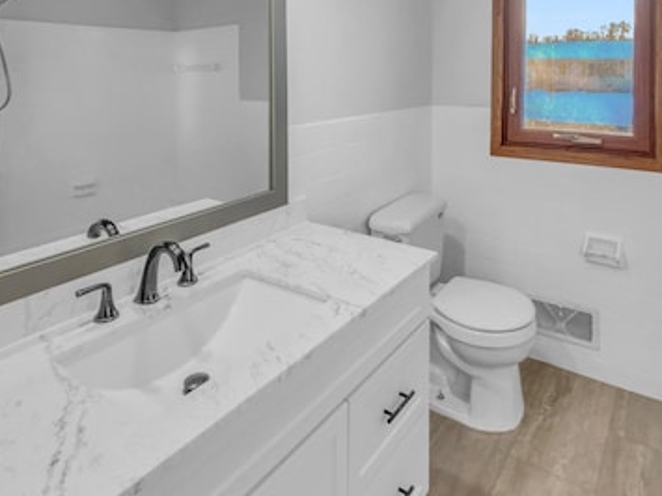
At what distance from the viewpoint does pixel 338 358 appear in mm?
1179

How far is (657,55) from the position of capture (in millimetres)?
1991

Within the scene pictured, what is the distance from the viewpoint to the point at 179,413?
34.7 inches

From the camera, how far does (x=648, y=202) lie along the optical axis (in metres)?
2.09

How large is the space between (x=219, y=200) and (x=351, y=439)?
0.78 m

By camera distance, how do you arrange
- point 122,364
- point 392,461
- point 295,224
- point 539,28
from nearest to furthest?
1. point 122,364
2. point 392,461
3. point 295,224
4. point 539,28

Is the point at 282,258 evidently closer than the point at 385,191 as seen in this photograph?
Yes

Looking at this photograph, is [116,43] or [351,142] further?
[351,142]

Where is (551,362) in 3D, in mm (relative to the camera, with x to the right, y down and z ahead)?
(1075, 558, 2505)

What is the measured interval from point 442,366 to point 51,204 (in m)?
1.58

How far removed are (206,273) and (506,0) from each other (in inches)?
72.9

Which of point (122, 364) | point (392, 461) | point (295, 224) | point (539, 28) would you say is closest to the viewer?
point (122, 364)

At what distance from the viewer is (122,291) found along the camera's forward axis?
4.59 ft

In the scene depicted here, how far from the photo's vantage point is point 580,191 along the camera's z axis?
7.46 ft

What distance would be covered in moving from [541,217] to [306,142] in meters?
1.17

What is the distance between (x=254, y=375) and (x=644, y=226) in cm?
185

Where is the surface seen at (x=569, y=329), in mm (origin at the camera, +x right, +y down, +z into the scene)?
(1132, 383, 2427)

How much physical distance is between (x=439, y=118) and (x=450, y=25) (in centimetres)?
43

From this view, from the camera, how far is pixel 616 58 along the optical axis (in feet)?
7.11

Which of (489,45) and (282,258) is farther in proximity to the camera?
(489,45)

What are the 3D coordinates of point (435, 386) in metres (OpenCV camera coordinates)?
(0.46, 0.60, 2.29)

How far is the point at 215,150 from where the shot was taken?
1.63 meters

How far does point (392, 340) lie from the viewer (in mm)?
1401
